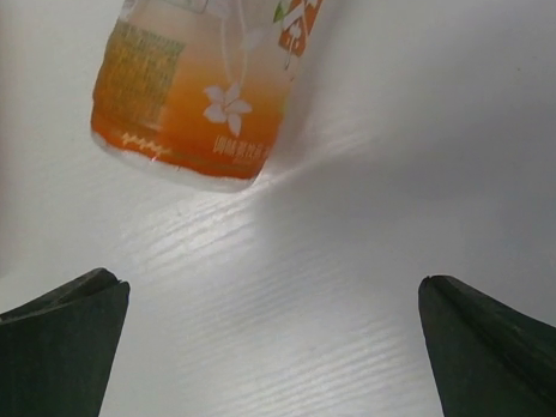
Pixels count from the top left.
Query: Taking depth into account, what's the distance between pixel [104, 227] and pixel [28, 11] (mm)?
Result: approx. 101 mm
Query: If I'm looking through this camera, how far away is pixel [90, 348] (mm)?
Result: approx. 123 mm
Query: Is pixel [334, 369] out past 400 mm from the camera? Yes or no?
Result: no
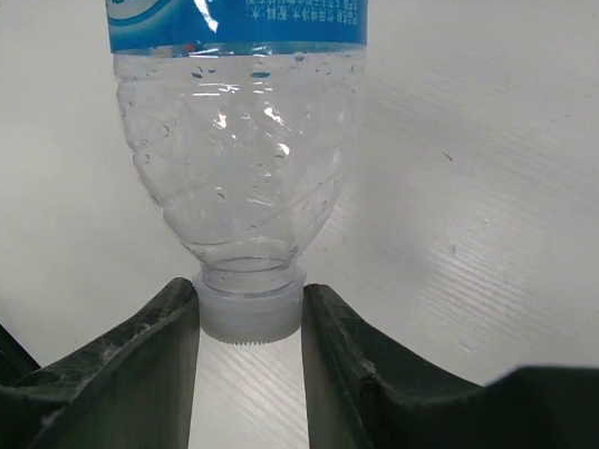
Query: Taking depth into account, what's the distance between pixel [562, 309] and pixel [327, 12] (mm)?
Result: approx. 256 mm
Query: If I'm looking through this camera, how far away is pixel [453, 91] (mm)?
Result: approx. 340 mm
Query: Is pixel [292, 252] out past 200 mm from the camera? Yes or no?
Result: no
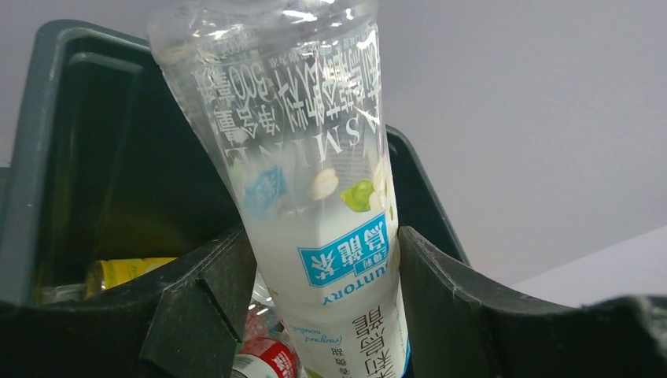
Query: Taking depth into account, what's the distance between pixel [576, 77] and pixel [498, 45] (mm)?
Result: approx. 124 mm
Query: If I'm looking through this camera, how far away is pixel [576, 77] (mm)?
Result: approx. 388 mm
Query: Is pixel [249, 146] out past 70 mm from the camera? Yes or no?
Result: yes
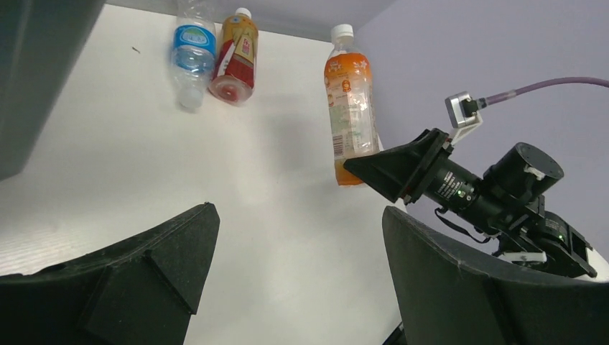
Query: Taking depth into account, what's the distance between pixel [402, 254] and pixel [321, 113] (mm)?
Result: approx. 617 mm
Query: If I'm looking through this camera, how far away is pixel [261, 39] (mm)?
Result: approx. 644 mm
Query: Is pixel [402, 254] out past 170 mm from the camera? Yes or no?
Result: no
